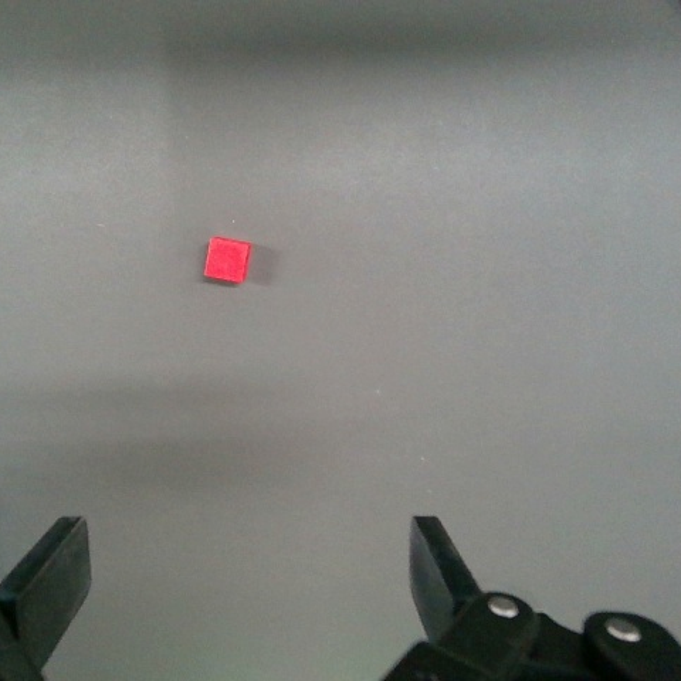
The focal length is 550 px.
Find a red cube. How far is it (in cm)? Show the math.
Location: (229, 254)
Opposite edges: (224, 280), (230, 239)
Size in pixels = sqrt((230 - 224)^2 + (280 - 239)^2) = 41 px
True size: about 3.9 cm
Depth = focal length * true size / size in pixels = 550 * 3.9 / 41 = 52.3 cm
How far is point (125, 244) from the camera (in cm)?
53.8
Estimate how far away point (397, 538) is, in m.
0.59
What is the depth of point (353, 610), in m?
0.61
